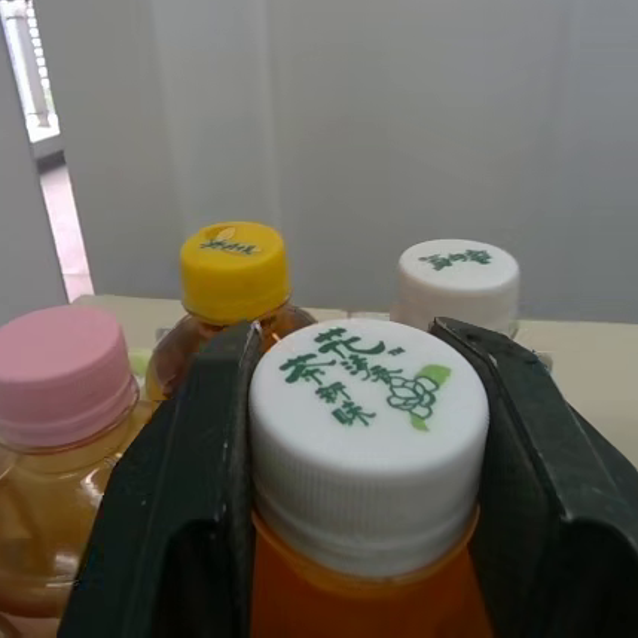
Operator: Check whether the width of the white cap near (x=372, y=414) is under 1.2 cm. Answer yes or no.
Robot: no
Operator: What's the depth to the white cap near (x=372, y=414), in cm?
Robot: 7.0
